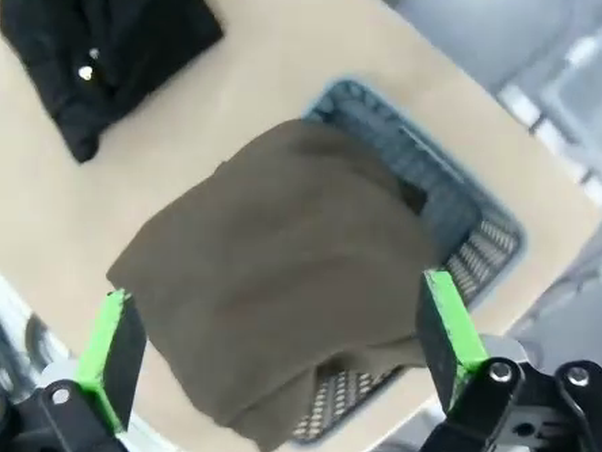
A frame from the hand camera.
I'm curious how wide the brown garment at pixel (278,272) is. Round it.

approximately 23 centimeters

Tell me the distance between the camera and the black garment at pixel (103,16). Round it.

approximately 47 centimeters

Is the brown garment at pixel (278,272) or is the grey plastic basket at pixel (480,238) the farther one from the camera?

the grey plastic basket

